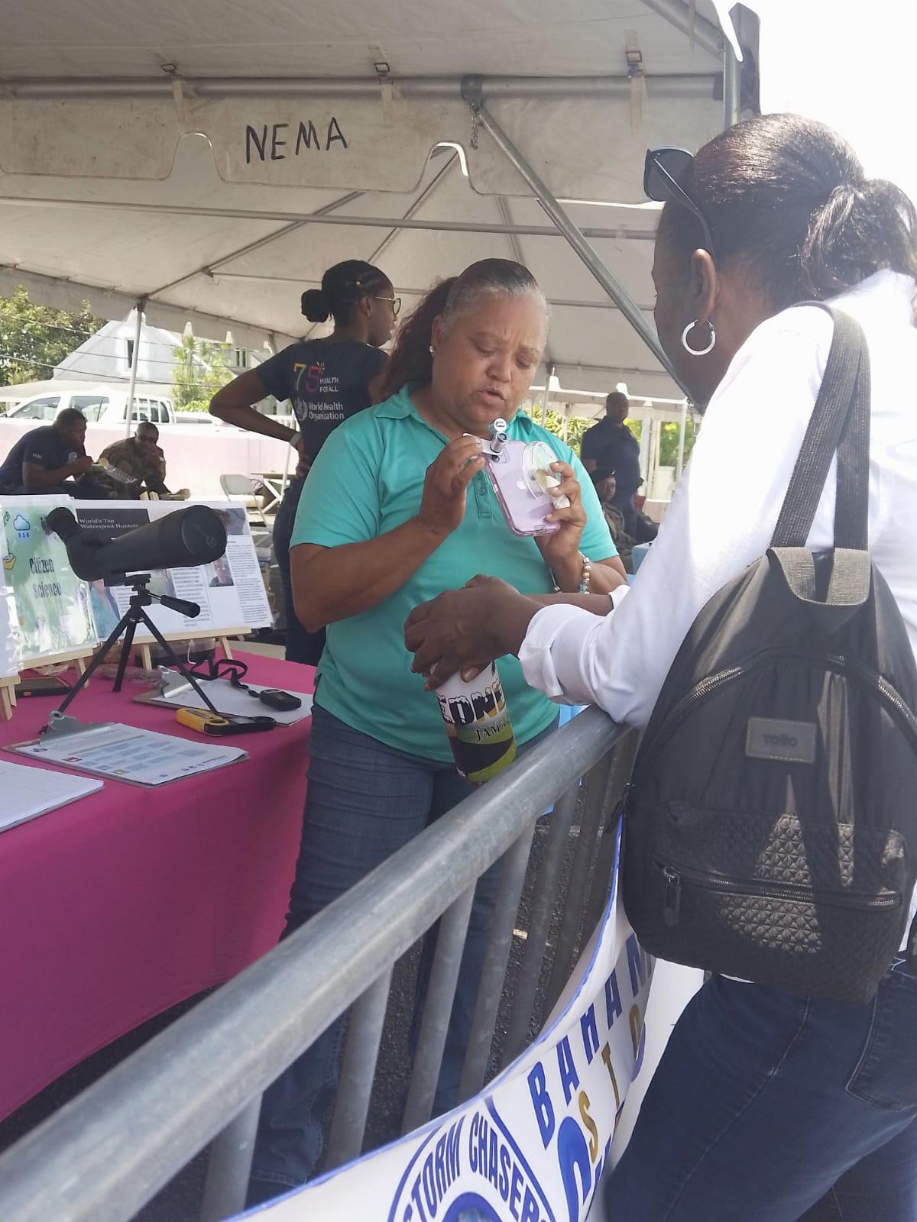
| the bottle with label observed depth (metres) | 1.58 |
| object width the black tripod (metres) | 0.25 |
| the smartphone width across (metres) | 0.08 |
